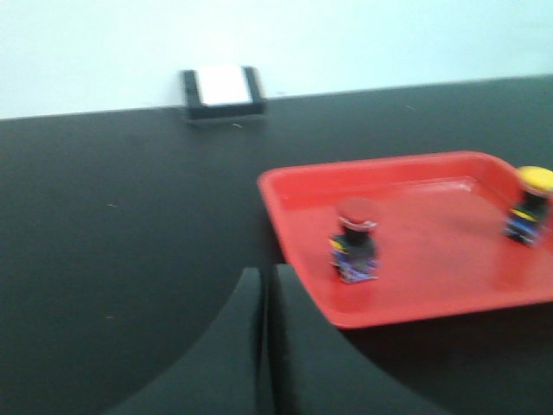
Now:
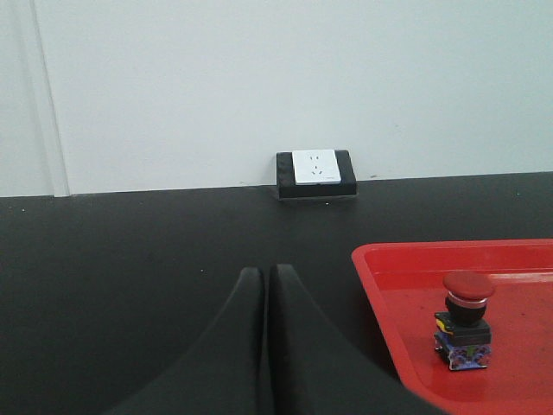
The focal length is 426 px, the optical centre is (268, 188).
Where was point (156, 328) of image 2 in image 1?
[67, 272]
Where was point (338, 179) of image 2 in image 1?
[246, 99]
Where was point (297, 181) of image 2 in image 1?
[206, 102]
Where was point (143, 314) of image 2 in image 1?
[51, 257]
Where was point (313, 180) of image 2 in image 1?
[222, 100]
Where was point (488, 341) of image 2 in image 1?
[376, 256]
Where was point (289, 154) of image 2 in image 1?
[195, 72]
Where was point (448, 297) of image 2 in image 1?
[342, 223]
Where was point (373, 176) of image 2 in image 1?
[281, 93]
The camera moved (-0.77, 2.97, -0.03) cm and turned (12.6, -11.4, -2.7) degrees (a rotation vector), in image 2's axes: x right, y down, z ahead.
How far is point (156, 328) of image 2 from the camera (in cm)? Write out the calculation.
Match in image 1: (67, 272)
Lens distortion: small
Without the rotation = (67, 272) rotated by (-12.6, 11.4, 2.7) degrees = (148, 358)
Disparity in y = 358 - 328 = 30 px
Pixels from centre = 358 - 188 = 170 px
Depth = (focal length × move down - pixels from centre × move ahead) / disparity = (426 × 2.97 - 170 × (-0.03)) / 30 = (1265.22 - (-5.1)) / 30 = 1270.32 / 30 = 42.3 cm
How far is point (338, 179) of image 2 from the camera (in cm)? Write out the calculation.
Match in image 1: (246, 99)
Lens distortion: small
Without the rotation = (246, 99) rotated by (-12.6, 11.4, 2.7) degrees = (333, 195)
Disparity in y = 195 - 179 = 16 px
Pixels from centre = 195 - 188 = 7 px
Depth = (focal length × move down - pixels from centre × move ahead) / disparity = (426 × 2.97 - 7 × (-0.03)) / 16 = (1265.22 - (-0.21)) / 16 = 1265.43 / 16 = 79.1 cm
